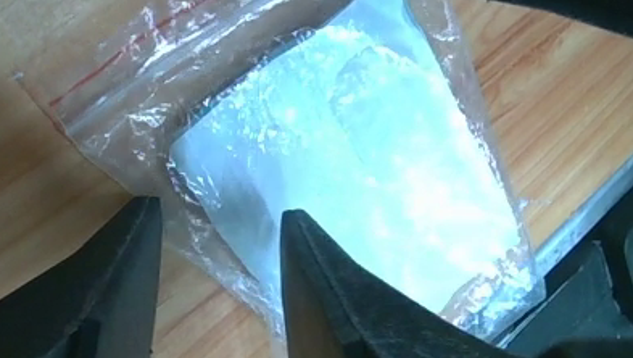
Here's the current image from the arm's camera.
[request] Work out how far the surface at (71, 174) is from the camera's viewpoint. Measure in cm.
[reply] 13.7 cm
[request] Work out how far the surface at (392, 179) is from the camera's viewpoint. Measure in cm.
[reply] 17.6 cm
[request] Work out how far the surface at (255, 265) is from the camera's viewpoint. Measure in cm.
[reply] 16.5 cm
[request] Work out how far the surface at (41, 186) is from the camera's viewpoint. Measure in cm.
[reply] 13.4 cm
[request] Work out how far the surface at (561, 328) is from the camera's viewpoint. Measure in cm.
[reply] 25.1 cm
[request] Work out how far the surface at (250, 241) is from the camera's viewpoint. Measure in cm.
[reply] 16.1 cm
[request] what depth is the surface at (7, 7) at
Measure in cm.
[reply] 12.0 cm
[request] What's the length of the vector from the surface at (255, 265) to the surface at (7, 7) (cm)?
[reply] 8.0 cm
